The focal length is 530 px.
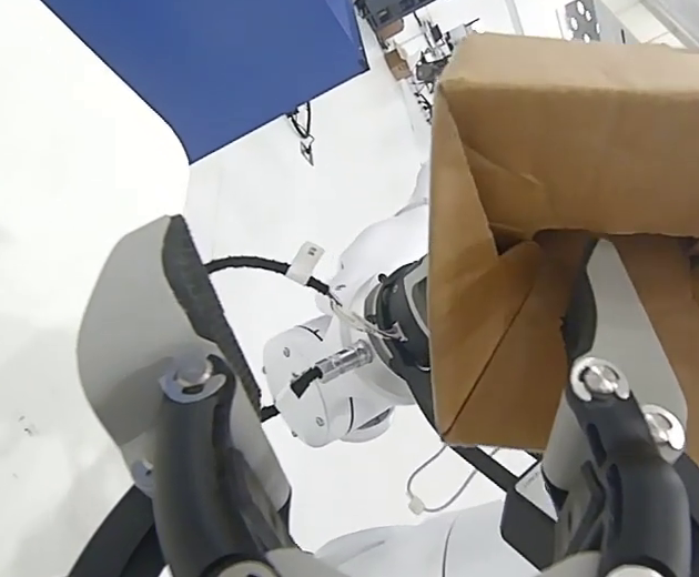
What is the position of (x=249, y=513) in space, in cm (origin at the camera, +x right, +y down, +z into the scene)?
(-1.4, 3.1, 7.8)

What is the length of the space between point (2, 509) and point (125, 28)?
97.5cm

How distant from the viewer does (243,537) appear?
0.238 ft

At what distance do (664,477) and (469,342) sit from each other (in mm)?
53

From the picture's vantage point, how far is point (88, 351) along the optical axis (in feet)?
0.316

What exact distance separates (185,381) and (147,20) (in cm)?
113.3

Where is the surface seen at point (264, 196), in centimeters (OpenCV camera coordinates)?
(-38.3, -41.9, 249.8)

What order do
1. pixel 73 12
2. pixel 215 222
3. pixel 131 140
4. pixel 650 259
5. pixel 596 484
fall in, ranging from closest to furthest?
1. pixel 596 484
2. pixel 650 259
3. pixel 131 140
4. pixel 73 12
5. pixel 215 222

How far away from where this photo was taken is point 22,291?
0.383 metres

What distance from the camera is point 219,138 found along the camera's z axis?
1271 mm

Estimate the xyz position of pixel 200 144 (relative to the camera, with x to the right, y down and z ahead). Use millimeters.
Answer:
(-345, -335, 1281)

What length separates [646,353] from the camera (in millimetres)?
90

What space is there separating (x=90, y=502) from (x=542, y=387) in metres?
0.343

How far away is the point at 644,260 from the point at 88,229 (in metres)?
0.432

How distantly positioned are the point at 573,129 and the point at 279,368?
0.264 m

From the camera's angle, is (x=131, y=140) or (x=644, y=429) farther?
(x=131, y=140)

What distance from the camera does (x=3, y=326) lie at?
361 millimetres

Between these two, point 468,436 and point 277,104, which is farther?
point 277,104

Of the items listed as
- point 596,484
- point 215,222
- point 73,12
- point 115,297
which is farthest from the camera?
point 215,222

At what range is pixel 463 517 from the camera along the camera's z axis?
1.496 ft

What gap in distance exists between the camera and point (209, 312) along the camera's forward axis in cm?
10.1

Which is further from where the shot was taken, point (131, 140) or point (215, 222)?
point (215, 222)

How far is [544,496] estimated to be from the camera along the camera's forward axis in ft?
0.668
